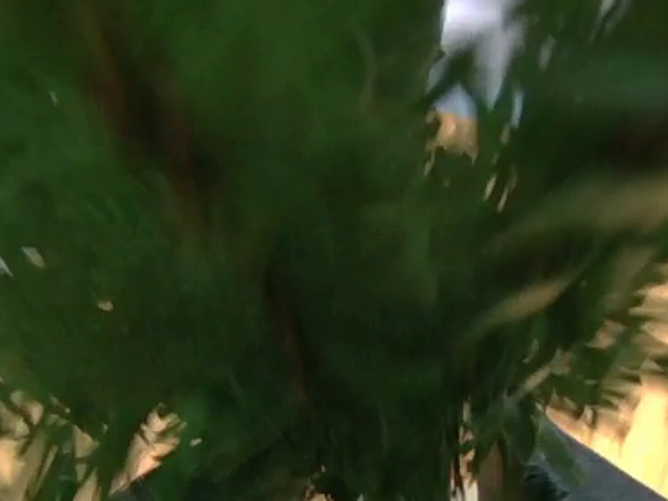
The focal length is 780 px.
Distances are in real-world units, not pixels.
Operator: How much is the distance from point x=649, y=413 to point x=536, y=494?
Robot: 45.8 cm
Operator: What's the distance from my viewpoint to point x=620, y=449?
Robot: 48.3 cm
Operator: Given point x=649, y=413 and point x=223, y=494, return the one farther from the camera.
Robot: Point x=649, y=413
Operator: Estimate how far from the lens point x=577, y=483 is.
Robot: 8.8 cm
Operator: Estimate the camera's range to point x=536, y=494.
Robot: 9.4 cm
